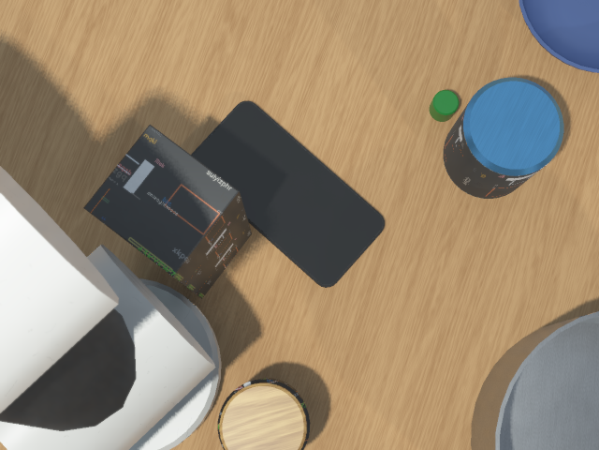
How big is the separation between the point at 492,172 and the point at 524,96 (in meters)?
0.061

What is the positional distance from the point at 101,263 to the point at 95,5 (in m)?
0.333

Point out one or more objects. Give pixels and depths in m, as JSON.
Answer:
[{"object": "can", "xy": [503, 138], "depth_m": 0.746}, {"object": "box", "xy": [173, 211], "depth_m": 0.638}]

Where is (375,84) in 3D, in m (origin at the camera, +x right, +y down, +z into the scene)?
(0.064, -0.118, 0.864)

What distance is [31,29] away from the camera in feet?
2.851

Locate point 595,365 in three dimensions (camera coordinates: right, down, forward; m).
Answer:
(0.240, 0.113, 0.829)

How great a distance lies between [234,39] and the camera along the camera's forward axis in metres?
0.869

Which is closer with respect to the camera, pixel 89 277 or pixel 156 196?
pixel 89 277

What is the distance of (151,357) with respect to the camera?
604mm

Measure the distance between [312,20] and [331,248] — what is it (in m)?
0.197

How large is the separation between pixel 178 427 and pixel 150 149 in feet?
0.819

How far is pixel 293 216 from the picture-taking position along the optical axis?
2.756ft

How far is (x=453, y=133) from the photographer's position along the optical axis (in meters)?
0.799

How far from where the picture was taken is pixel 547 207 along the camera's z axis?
851 millimetres

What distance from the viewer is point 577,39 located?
86.7cm

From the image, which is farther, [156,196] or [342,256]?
[342,256]

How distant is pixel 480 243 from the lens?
0.846 meters
